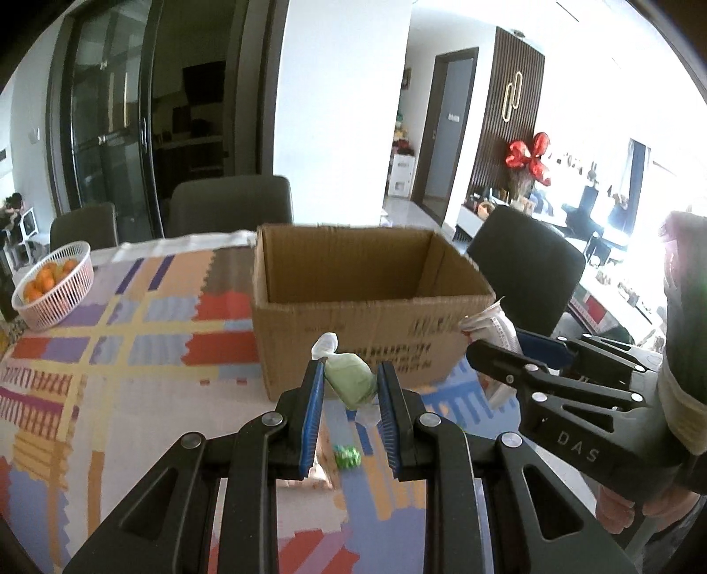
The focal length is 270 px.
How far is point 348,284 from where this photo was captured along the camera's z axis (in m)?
0.377

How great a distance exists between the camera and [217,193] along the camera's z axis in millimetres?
660

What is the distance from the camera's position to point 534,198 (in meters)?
2.285

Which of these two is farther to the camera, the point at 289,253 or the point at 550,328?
the point at 550,328

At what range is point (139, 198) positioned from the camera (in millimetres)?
1178

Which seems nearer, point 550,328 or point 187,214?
point 550,328

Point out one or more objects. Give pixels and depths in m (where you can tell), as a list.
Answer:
- clear twisted wrapper (349,382)
- multicoloured patterned cloth (111,353)
- round green-wrapped candy (347,457): 0.228 m
- open brown cardboard box (367,305): 0.213 m

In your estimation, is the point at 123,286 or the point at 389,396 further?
the point at 123,286

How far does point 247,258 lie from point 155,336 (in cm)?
25.5

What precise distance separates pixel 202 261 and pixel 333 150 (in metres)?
0.987

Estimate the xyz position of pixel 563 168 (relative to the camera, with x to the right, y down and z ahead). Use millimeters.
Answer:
(2443, -1514, 2121)

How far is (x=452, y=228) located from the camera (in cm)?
257.6

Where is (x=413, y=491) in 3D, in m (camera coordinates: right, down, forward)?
(0.064, 0.196, 0.222)

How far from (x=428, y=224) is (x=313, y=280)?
109.64 inches

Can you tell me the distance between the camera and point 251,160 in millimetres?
1267

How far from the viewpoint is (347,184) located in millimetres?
1339

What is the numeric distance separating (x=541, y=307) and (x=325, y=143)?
1166mm

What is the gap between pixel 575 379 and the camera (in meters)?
0.120
